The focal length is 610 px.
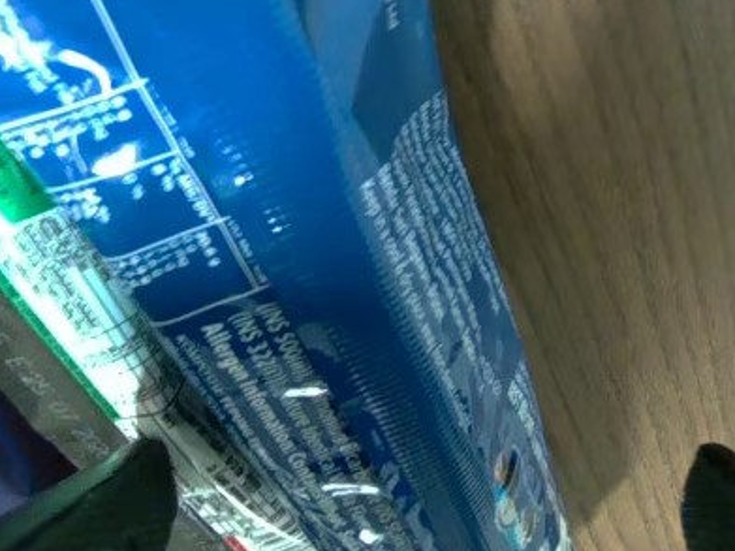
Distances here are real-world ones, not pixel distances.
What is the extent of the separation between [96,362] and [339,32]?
0.061 meters

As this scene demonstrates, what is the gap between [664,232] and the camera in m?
0.121

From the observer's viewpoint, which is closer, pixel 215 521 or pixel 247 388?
pixel 247 388

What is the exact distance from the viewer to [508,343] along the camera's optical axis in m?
0.093

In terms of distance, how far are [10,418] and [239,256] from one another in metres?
0.061

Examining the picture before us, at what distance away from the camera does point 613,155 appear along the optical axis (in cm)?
11.1

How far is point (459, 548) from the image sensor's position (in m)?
0.090

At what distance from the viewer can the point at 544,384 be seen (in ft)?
0.456

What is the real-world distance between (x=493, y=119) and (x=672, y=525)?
14.3 cm

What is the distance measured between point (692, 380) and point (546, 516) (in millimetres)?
66

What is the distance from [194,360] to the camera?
2.85 inches

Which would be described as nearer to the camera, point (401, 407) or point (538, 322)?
point (401, 407)

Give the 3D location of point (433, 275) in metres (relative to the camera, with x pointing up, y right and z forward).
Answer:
(0.000, 0.008, 0.073)

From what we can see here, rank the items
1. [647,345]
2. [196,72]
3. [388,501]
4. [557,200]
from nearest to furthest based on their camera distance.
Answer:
[196,72] → [388,501] → [557,200] → [647,345]

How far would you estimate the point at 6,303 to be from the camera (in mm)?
88

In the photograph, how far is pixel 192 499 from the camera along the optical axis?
4.41 inches

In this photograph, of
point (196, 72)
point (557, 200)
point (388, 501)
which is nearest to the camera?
point (196, 72)

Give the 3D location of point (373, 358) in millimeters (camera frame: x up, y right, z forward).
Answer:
(-10, 1, 72)

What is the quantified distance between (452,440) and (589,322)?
63 millimetres

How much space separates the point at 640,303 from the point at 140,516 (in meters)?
0.104

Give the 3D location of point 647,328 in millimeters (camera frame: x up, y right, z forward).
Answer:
(-12, 64, 134)

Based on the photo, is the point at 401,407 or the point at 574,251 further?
the point at 574,251

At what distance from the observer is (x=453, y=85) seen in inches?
3.96
